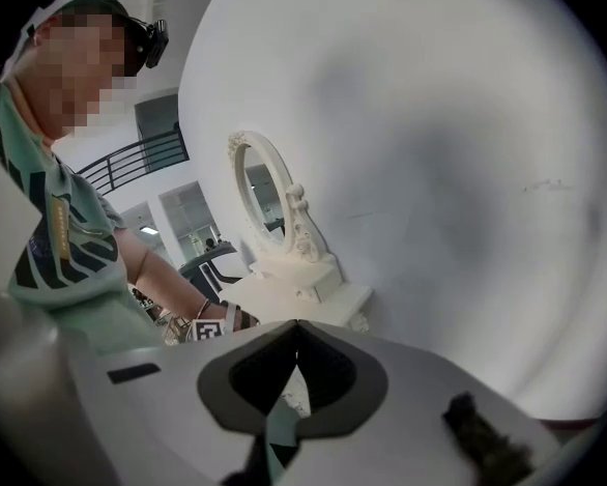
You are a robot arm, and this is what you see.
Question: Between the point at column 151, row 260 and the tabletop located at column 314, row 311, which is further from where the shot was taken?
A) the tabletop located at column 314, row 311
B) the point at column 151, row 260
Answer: A) the tabletop located at column 314, row 311

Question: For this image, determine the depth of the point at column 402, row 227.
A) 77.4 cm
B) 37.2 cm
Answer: B) 37.2 cm

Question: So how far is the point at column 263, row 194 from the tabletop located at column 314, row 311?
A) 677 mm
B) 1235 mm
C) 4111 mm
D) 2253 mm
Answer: A) 677 mm

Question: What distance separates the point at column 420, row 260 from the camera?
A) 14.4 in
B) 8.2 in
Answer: A) 14.4 in

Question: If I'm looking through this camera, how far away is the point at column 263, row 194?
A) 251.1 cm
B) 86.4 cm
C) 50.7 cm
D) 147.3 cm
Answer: B) 86.4 cm

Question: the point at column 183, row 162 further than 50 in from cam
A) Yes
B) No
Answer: A) Yes

